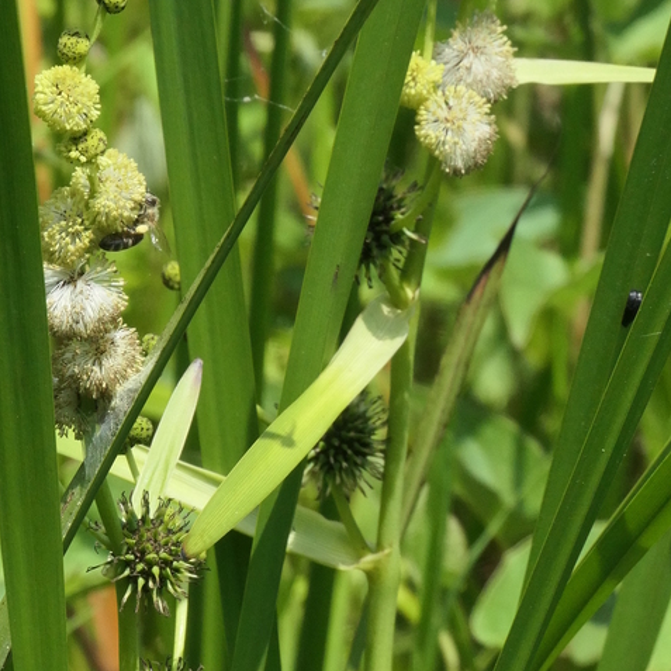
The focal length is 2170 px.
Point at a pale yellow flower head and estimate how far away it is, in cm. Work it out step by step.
Pixel: (457, 128)
Edge pixels: (441, 90), (471, 169)
Apparent size = √((471 - 441)² + (169 - 90)²) = 85 px
Real size ≈ 1.4 cm
Depth = focal length · real size / apparent size = 2170 · 1.4 / 85 = 35.7 cm
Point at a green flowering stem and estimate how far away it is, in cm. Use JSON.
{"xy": [390, 546], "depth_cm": 39.0}
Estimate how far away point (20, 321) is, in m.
0.292
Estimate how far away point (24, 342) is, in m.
0.292
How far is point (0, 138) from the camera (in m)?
0.288
